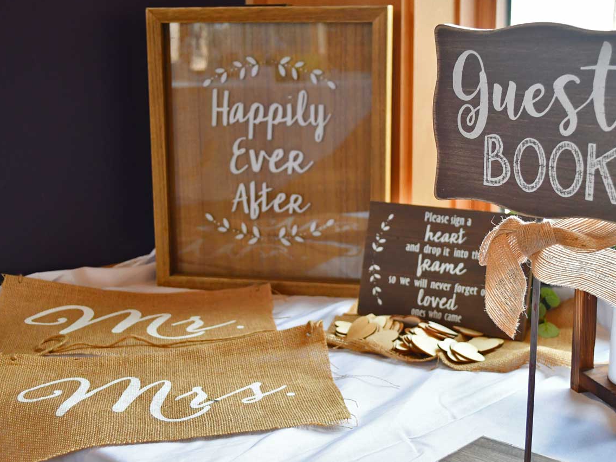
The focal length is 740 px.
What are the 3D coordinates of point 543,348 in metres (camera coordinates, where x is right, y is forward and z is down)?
(0.33, 1.04, 0.17)

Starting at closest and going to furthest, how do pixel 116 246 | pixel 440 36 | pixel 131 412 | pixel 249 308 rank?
1. pixel 440 36
2. pixel 131 412
3. pixel 249 308
4. pixel 116 246

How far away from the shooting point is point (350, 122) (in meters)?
1.33

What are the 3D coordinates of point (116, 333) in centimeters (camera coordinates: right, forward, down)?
(-29, 114, 16)

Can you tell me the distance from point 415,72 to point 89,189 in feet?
2.23

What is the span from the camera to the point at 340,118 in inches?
52.5

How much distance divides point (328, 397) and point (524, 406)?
24cm

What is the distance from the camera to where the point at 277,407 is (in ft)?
2.90

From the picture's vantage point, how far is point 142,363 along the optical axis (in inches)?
40.2

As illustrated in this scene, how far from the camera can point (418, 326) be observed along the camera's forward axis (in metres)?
1.13

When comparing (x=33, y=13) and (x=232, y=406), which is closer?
(x=232, y=406)

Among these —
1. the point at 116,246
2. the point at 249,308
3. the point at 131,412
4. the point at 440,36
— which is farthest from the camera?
the point at 116,246

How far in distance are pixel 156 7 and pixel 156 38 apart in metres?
0.17

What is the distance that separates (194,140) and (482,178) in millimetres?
804

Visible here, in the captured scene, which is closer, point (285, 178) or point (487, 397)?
point (487, 397)

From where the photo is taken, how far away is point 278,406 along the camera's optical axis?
0.89m

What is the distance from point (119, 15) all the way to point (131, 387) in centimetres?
83

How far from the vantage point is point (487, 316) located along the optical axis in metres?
1.13

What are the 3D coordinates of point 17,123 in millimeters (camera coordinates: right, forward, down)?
(-528, 1354, -196)

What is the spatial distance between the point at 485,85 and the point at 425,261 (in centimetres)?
55

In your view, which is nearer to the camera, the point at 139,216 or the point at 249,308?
the point at 249,308

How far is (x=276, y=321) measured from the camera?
4.03ft

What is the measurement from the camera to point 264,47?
1.34 meters
